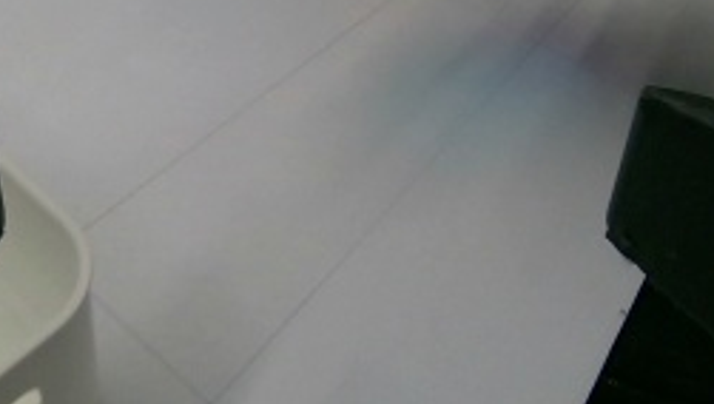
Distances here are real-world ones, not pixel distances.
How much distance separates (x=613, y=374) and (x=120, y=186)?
228mm

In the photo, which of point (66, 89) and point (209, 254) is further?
point (66, 89)

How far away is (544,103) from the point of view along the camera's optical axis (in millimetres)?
374

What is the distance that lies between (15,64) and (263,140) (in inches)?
5.54

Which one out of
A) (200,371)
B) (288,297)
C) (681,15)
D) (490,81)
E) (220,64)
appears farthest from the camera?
(681,15)

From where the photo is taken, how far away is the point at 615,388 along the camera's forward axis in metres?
0.279

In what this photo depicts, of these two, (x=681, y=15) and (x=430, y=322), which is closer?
(x=430, y=322)

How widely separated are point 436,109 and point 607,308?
13.1 cm

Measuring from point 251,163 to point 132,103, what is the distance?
0.072m

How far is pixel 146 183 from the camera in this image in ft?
0.913

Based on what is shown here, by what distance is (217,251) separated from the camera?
26.6cm

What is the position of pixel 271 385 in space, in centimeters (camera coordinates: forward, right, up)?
(23.7, -3.3, -7.0)

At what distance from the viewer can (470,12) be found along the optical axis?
41.6cm

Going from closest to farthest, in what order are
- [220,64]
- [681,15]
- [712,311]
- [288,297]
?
[712,311]
[288,297]
[220,64]
[681,15]

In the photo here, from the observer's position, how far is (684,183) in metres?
0.084

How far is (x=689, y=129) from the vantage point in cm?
8.2

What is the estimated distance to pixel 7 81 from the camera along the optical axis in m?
0.295

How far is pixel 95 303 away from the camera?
238 mm

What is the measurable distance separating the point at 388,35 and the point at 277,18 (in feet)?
0.227

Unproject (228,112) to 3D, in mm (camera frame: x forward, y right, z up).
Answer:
(316, -68, 47)

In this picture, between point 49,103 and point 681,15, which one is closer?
point 49,103

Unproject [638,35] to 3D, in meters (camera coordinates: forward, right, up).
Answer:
(0.437, 0.186, 0.112)

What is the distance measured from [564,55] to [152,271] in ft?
0.958
